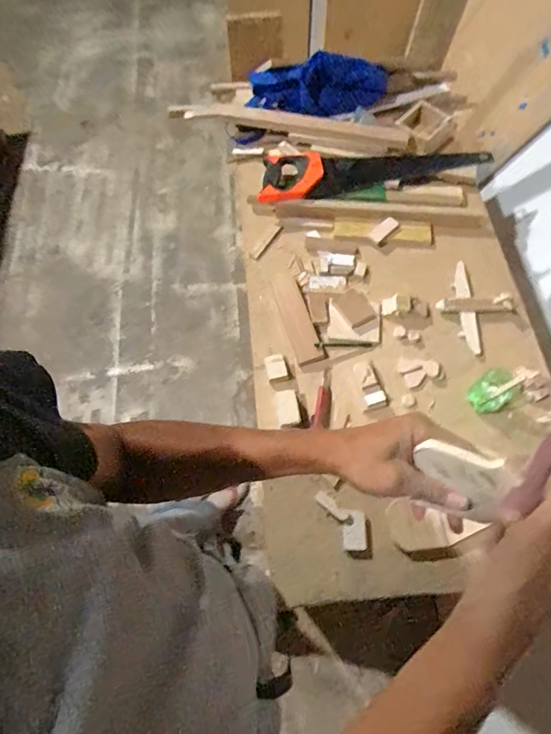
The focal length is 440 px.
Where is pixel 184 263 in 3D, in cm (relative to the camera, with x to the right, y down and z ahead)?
(-40.0, -45.3, 191.9)

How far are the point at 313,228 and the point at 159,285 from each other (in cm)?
110.8

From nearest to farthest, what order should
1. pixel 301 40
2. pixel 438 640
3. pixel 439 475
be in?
pixel 438 640, pixel 439 475, pixel 301 40

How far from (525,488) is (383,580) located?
1.333 feet

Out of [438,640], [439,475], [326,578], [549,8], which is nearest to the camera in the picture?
[438,640]

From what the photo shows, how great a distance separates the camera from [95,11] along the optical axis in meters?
2.20

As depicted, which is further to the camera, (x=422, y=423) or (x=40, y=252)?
(x=40, y=252)

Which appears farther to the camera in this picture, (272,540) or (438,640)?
(272,540)

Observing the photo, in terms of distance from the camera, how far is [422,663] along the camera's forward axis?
30.7 centimetres

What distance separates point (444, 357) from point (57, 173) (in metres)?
2.02

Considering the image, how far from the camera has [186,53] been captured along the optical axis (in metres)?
2.11

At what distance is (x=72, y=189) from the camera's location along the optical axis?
6.701 feet

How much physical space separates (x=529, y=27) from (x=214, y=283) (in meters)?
1.38

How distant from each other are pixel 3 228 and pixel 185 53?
119.6 cm

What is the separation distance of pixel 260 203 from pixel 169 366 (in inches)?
36.98

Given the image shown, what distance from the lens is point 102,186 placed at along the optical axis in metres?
2.04

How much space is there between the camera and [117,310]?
71.72 inches

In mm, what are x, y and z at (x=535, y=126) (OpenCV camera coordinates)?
(752, -696, 1264)

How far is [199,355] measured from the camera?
5.729ft

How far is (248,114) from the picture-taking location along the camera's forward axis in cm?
105.3

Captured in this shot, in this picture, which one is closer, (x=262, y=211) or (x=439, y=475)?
(x=439, y=475)

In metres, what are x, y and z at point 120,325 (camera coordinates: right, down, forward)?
(-0.629, -0.170, 1.783)

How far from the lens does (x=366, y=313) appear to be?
0.84 metres
